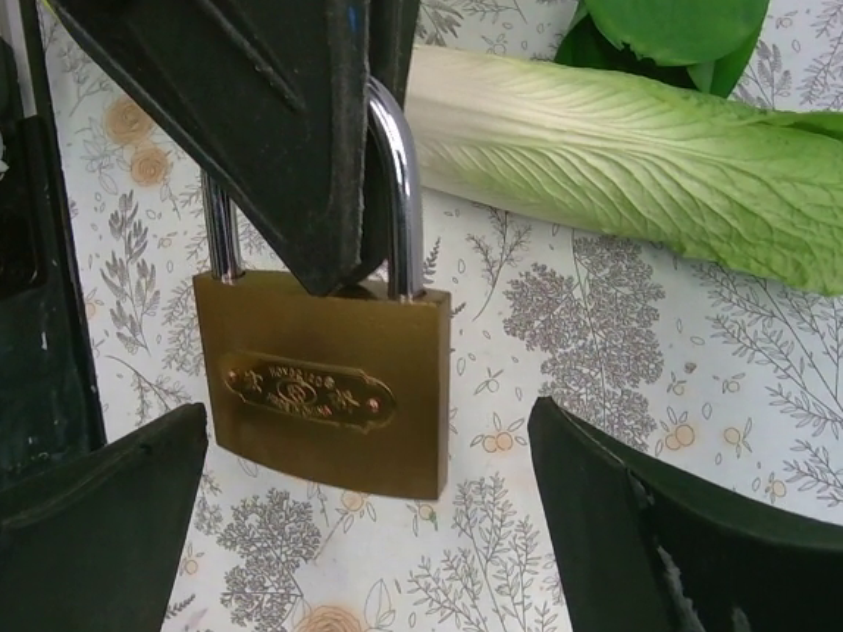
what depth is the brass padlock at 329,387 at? ~13.1 centimeters
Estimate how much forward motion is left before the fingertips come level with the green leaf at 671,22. ~22.4 centimeters
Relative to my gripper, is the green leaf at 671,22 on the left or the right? right
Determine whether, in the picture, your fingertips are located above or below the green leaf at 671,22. below
